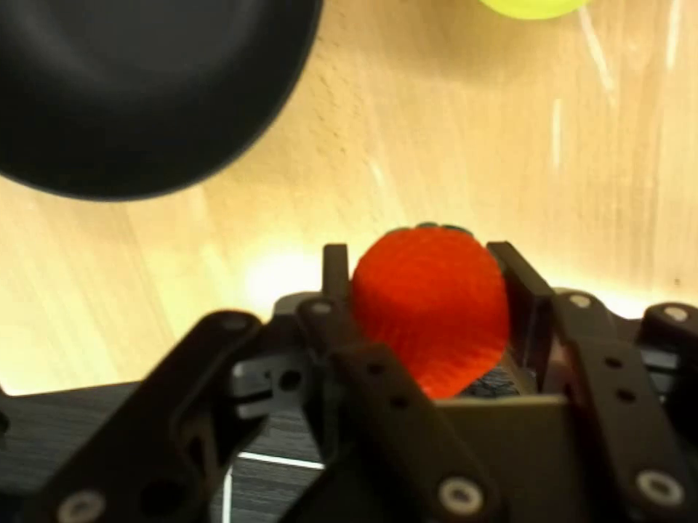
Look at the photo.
If I drew a straight line from the surface at [26, 161] to the surface at [31, 481], how long would it be? Reply in plain English.

Looks like 197.8 cm.

How far back from the lens is the surface at [31, 481]? Reply in plain English.

Roughly 177.0 cm.

Please compare the surface at [60, 410] and the surface at [26, 161] and say which is nearer to the camera. Reply in plain English.

The surface at [26, 161], by the look of it.

The surface at [518, 27] or the surface at [515, 434], which one's closer? Reply in plain English.

The surface at [515, 434] is closest.

How far back from the lens is the surface at [97, 46]? Reply in plain English.

Approximately 23.9 cm.

What is the depth value of the surface at [244, 277]? Reply in plain English.

I'd estimate 29.2 cm.

